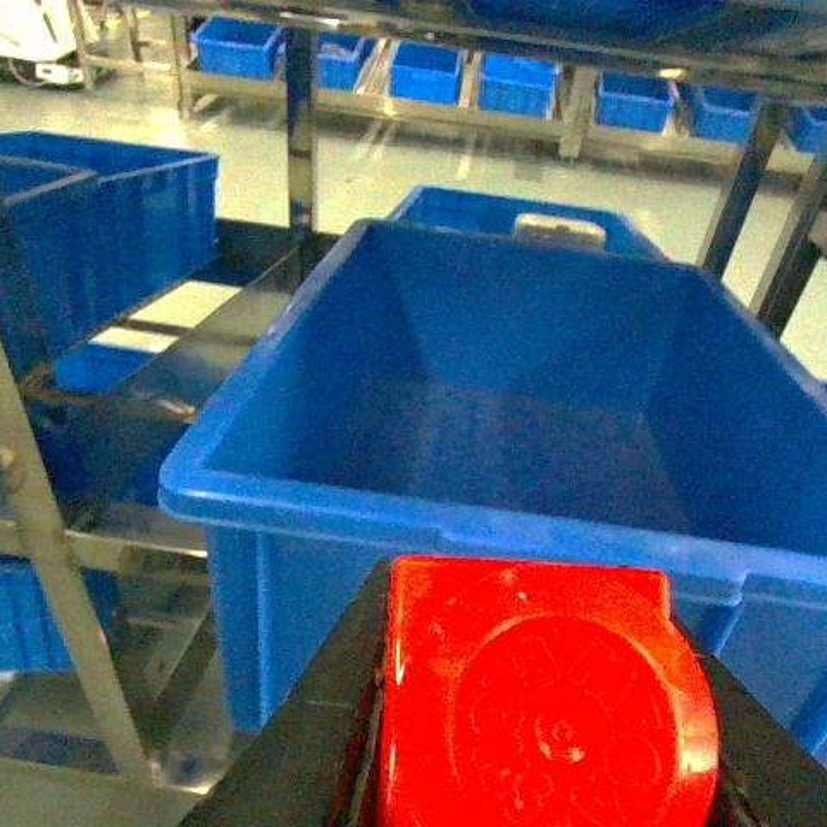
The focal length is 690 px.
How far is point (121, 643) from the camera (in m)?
0.633
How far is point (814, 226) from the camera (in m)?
1.000
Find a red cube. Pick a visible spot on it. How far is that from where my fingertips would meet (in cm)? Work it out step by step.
Where the fingertips would meet: pixel (500, 581), depth ≈ 10.1 cm
Red cube: pixel (540, 700), depth ≈ 6.5 cm
Forward = object depth - fingertip depth = 6.5 - 10.1 = -3.6 cm
Right of the fingertips ≈ 0.1 cm
Down from the fingertips ≈ 0.3 cm
Straight-line distance = √(forward² + right² + down²) = √((-3.6)² + 0.1² + 0.3²) = 3.6 cm
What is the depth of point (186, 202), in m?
1.019
